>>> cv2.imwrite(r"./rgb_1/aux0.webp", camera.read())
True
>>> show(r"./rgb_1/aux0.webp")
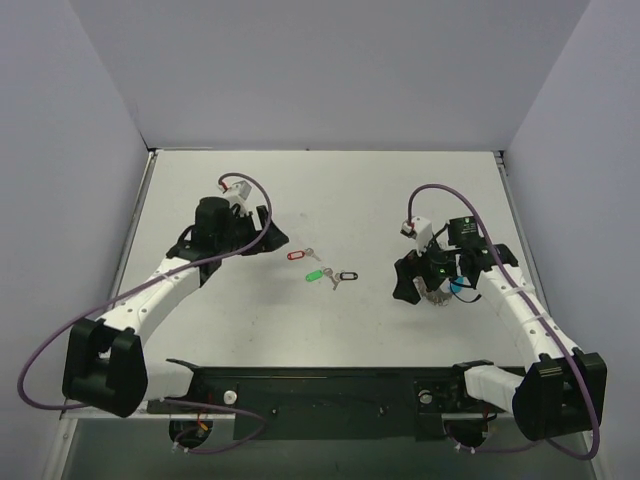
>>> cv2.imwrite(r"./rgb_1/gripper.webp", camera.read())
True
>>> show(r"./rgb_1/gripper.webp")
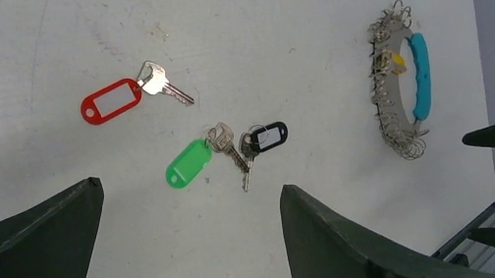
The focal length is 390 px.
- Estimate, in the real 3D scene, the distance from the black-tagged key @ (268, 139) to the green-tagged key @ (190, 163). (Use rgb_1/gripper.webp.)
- approximately 8.9 centimetres
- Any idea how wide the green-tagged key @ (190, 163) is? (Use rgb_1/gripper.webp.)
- approximately 2.3 centimetres
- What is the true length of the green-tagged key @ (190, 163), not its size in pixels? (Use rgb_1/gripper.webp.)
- approximately 4.9 centimetres
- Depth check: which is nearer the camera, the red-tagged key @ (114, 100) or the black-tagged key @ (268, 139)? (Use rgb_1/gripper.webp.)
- the red-tagged key
